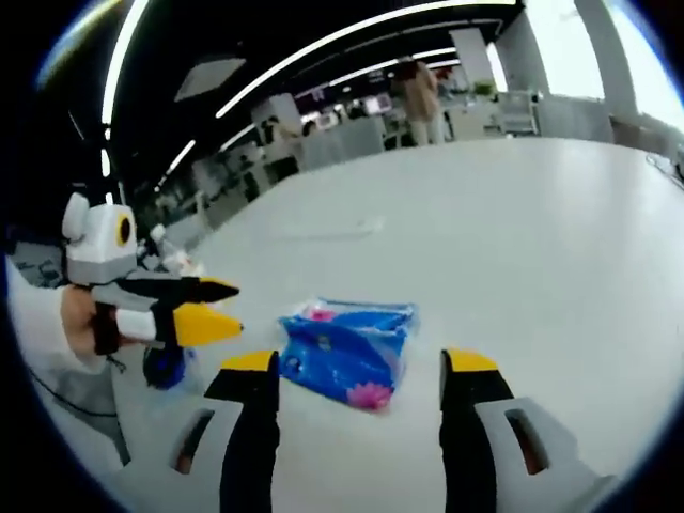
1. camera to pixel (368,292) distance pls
26.1 cm
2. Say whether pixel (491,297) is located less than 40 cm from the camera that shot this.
yes
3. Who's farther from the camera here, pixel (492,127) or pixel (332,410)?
pixel (492,127)
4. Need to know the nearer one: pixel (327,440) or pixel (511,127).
pixel (327,440)
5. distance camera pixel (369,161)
79.7 cm
